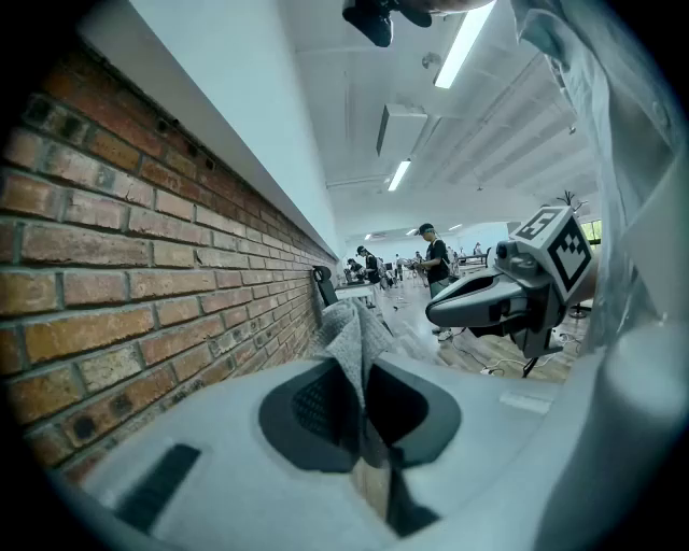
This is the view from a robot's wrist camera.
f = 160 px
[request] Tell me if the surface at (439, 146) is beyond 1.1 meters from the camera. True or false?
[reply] True
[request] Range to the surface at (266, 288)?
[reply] About 0.67 meters
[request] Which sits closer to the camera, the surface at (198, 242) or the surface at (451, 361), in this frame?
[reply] The surface at (198, 242)
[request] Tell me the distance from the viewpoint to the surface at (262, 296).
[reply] About 0.63 meters
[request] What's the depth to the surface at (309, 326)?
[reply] About 1.21 meters
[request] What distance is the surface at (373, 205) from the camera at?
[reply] About 4.13 meters
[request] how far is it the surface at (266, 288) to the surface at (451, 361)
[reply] About 1.84 meters
